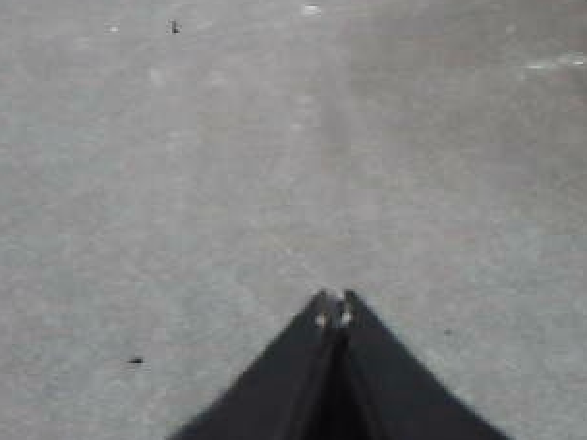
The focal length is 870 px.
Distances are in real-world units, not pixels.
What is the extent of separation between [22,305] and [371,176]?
0.14 m

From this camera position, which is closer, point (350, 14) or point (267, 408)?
point (267, 408)

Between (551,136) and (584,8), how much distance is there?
5.27 inches

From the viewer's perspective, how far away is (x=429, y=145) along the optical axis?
14.71 inches

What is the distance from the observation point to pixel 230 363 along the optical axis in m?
0.28

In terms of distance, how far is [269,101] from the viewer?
41.1 cm

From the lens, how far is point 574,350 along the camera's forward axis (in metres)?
0.28

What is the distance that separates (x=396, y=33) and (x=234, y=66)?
0.295ft

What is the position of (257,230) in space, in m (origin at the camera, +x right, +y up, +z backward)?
(-0.014, -0.004, -0.335)

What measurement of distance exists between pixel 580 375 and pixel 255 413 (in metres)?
0.20

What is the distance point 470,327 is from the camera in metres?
0.29

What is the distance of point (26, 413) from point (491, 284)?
155mm

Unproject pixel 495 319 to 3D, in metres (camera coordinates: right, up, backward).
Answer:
(0.067, -0.033, -0.291)

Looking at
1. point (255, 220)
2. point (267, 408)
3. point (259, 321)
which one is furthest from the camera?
point (255, 220)

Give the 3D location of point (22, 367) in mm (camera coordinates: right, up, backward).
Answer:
(-85, -46, -287)

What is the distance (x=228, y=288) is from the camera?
311 millimetres

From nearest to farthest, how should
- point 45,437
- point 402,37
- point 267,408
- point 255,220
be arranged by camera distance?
1. point 267,408
2. point 45,437
3. point 255,220
4. point 402,37

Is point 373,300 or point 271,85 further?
point 271,85

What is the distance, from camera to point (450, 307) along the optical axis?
11.69 inches

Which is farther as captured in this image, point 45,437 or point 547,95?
point 547,95

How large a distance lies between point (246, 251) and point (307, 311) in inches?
7.90

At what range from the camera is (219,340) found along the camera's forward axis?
29.2 centimetres

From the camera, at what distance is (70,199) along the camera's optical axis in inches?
14.06
